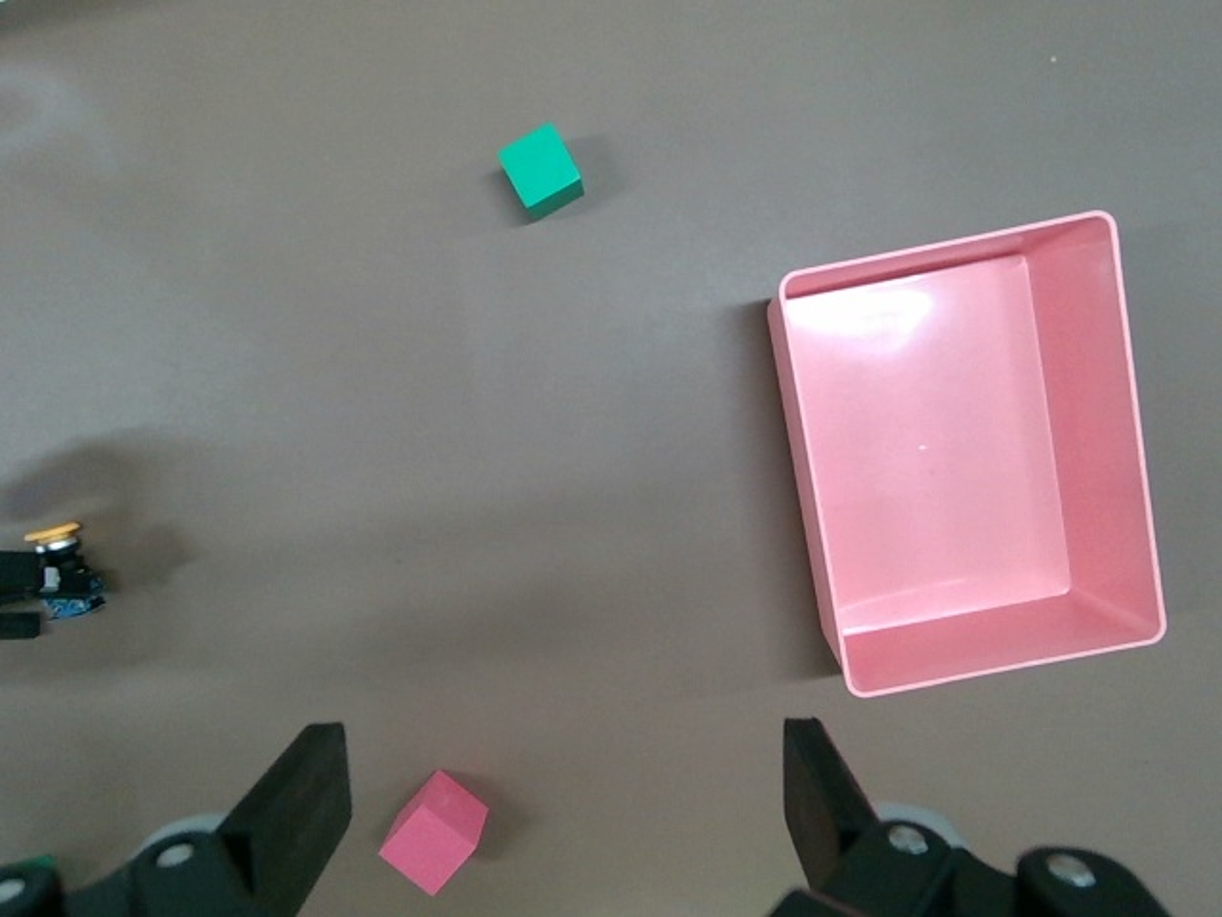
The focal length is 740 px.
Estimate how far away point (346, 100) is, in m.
0.609
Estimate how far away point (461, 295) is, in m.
0.625
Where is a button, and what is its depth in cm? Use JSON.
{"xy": [67, 574], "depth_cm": 62.1}
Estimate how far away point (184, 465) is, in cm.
64.4
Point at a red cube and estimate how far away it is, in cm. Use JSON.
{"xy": [432, 833], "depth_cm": 61.6}
